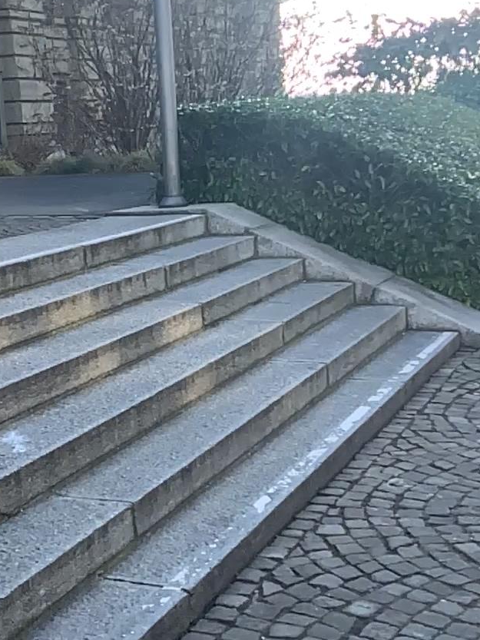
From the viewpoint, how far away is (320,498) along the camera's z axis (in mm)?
4701

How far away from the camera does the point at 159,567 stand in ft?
12.7

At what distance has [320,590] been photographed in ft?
12.8

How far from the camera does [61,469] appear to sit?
431 cm

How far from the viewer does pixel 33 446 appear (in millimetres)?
4272
